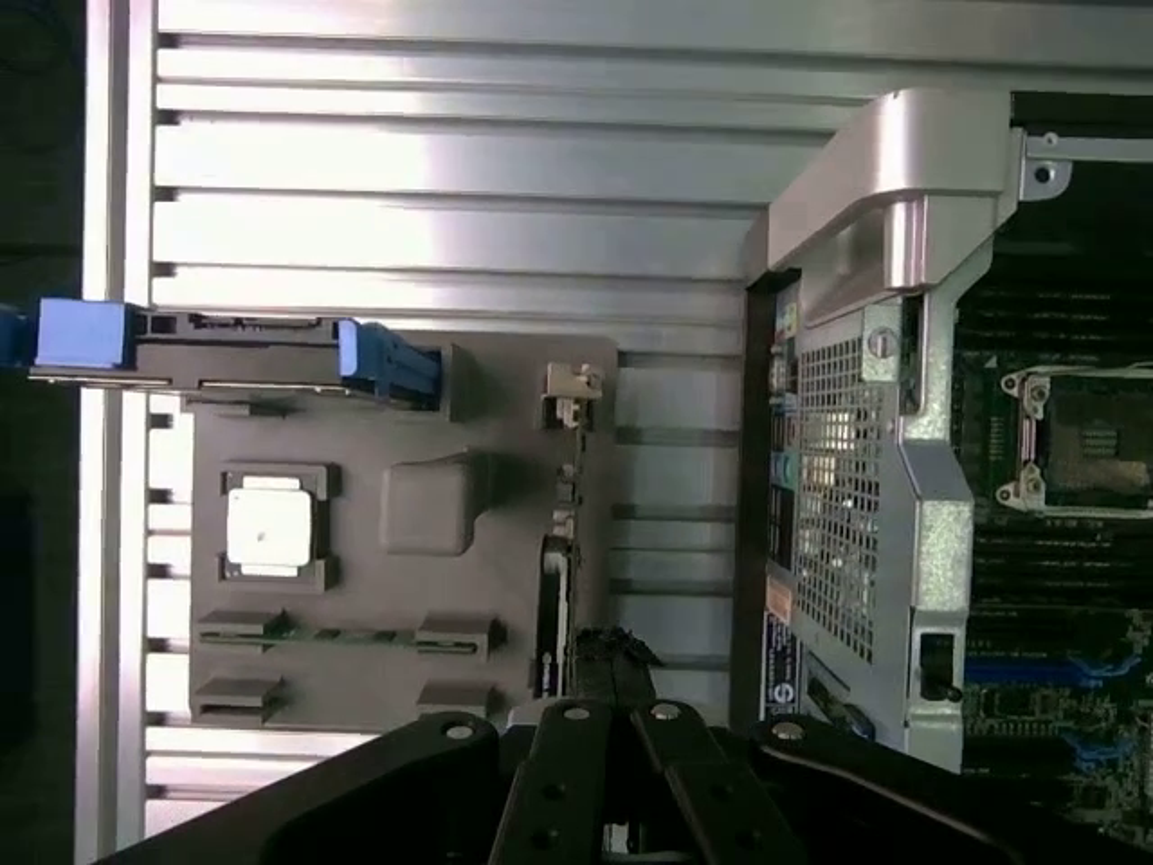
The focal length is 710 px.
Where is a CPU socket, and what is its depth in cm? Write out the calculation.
Pixel: (1087, 418)
Opposite edges: (1074, 368), (1074, 516)
Span in pixels = 516 − 368 = 148 px
True span ≈ 7.4 cm
Depth = focal length × true span / span in pixels = 710 × 7.4 / 148 = 35.5 cm
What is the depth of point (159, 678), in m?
0.378
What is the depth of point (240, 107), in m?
0.373
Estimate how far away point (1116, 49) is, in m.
0.365
